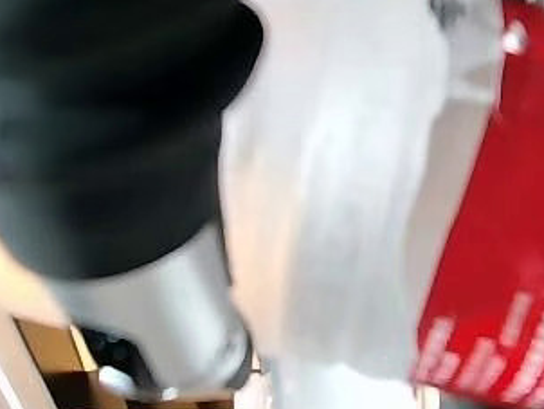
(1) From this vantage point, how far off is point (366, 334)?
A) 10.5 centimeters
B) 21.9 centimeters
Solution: A) 10.5 centimeters
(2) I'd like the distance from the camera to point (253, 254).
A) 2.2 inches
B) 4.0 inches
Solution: B) 4.0 inches
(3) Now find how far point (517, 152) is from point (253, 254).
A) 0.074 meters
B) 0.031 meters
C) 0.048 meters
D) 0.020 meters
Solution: C) 0.048 meters
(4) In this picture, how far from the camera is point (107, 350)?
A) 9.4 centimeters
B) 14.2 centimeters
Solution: A) 9.4 centimeters
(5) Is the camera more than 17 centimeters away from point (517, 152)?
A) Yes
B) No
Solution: B) No
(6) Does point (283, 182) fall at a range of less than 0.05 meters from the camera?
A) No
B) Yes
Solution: A) No
